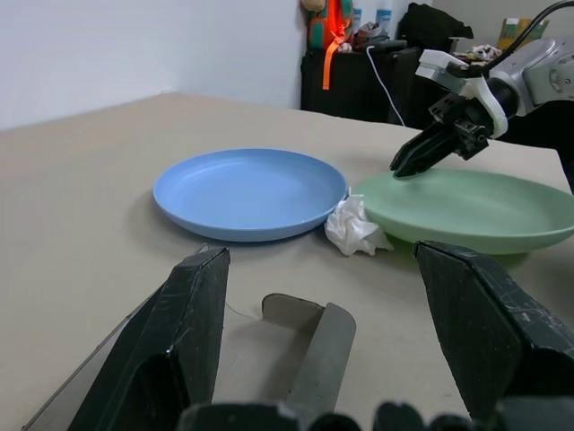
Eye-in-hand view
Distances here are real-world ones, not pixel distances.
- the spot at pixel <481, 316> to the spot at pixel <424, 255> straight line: 1.2 inches
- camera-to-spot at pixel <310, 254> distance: 11.2 inches
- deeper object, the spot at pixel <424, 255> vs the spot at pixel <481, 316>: the spot at pixel <424, 255>
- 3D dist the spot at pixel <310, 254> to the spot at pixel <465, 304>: 8.3 inches
